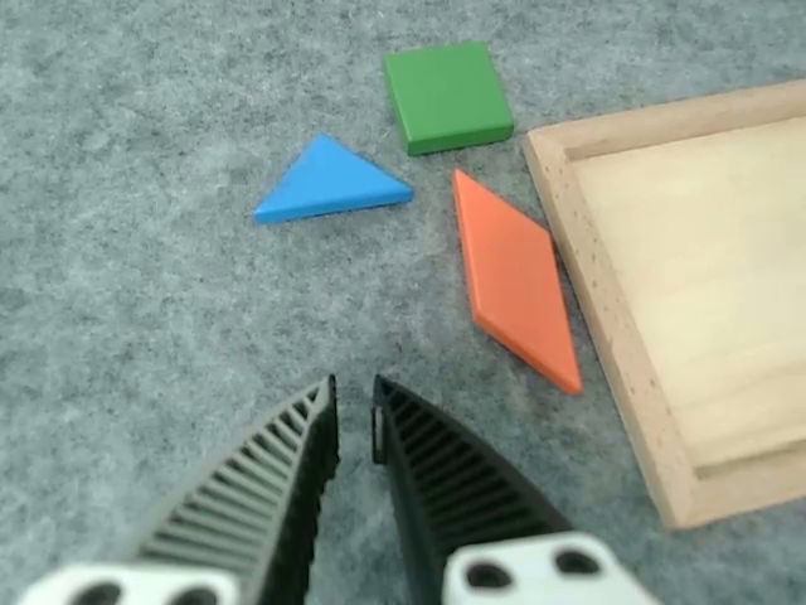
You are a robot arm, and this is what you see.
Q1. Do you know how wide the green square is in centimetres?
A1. about 3.4 cm

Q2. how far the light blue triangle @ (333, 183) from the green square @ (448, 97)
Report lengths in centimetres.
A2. about 4.5 cm

